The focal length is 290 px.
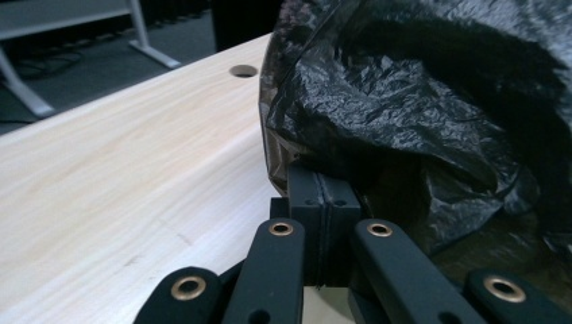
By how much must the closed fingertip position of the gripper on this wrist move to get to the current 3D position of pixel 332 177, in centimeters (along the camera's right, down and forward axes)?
(0.6, -0.2, -1.5)

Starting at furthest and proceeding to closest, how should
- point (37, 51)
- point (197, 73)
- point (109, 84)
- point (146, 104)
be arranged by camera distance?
point (37, 51) > point (109, 84) > point (197, 73) > point (146, 104)

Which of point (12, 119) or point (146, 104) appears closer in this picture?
point (146, 104)

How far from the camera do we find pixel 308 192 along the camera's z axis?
0.288 ft

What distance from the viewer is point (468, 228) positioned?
0.085 metres

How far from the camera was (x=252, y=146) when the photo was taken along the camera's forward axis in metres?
0.375

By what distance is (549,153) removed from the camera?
0.276ft

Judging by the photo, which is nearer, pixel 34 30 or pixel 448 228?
pixel 448 228

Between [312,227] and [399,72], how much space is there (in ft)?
0.200

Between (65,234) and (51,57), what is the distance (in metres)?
2.139

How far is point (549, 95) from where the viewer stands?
0.270 feet

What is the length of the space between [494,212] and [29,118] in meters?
1.919

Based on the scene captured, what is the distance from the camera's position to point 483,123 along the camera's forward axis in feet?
0.301

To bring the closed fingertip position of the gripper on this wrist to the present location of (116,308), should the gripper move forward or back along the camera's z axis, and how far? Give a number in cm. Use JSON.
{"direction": "forward", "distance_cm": 11.2}

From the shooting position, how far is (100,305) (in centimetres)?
22.6

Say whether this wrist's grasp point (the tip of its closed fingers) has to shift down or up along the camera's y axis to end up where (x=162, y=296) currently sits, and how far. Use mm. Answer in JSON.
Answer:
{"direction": "down", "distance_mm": 17}

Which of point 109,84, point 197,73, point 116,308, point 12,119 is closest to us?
point 116,308

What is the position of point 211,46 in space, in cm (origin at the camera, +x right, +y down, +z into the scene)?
(-54.5, -84.0, 212.2)

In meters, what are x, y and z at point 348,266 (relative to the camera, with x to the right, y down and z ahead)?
(0.017, 0.029, 0.080)

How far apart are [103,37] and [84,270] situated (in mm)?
2374

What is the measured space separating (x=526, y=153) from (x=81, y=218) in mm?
335

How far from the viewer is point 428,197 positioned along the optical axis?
8.8 centimetres

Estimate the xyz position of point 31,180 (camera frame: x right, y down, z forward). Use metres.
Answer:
(-0.269, 0.019, 0.307)

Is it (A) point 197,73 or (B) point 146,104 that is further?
(A) point 197,73

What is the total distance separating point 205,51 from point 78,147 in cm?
188.3

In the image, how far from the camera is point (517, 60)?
86mm

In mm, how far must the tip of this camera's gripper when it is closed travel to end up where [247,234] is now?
186
